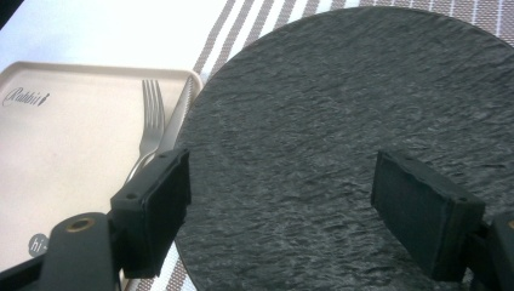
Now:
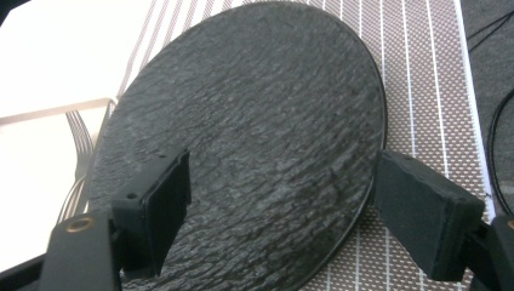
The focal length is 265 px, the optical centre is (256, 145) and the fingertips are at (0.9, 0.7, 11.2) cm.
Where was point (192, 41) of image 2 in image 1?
[304, 33]
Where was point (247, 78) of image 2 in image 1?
[372, 92]
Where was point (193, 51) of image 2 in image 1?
[304, 45]
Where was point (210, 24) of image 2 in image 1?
[331, 19]
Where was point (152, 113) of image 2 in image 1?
[245, 103]
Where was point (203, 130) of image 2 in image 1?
[309, 138]
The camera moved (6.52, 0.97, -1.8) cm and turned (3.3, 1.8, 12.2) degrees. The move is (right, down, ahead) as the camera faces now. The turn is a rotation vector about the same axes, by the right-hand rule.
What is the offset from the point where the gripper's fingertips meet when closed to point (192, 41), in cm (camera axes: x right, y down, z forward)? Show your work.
In image 1: (304, 33)
Lens distortion: small
Without the rotation = (304, 33) rotated by (-3.3, -1.8, -12.2) degrees = (272, 44)
Parallax in x = 272 - 192 = 80 px
Pixels from centre = 272 - 256 = 16 px
Depth = (focal length × move right - pixels from centre × move ahead) / parallax = (265 × 6.52 - 16 × (-1.8)) / 80 = (1727.8 - (-28.8)) / 80 = 1756.6 / 80 = 22.0 cm
Right of the camera = (x - centre x) × depth / focal length = (192 - 256) × 22.0 / 265 = -5.3 cm
Down from the camera = (y - centre y) × depth / focal length = (41 - 145) × 22.0 / 265 = -8.6 cm
From the fingertips = (right, down, depth) - fingertips = (-5.3, -8.6, 22.0) - (0.9, 0.7, 11.2) = (-6.2, -9.3, 10.8) cm
Between the fingers? no
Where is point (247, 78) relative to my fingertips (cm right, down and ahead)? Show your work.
In image 1: (372, 92)
Lens distortion: small
Without the rotation = (372, 92) rotated by (-3.3, -1.8, -12.2) degrees = (349, 86)
Parallax in x = 349 - 247 = 102 px
Pixels from centre = 349 - 256 = 93 px
Depth = (focal length × move right - pixels from centre × move ahead) / parallax = (265 × 6.52 - 93 × (-1.8)) / 102 = (1727.8 - (-167.4)) / 102 = 1895.2 / 102 = 18.6 cm
Right of the camera = (x - centre x) × depth / focal length = (247 - 256) × 18.6 / 265 = -0.6 cm
Down from the camera = (y - centre y) × depth / focal length = (78 - 145) × 18.6 / 265 = -4.7 cm
From the fingertips = (right, down, depth) - fingertips = (-0.6, -4.7, 18.6) - (0.9, 0.7, 11.2) = (-1.5, -5.4, 7.4) cm
Between the fingers? no
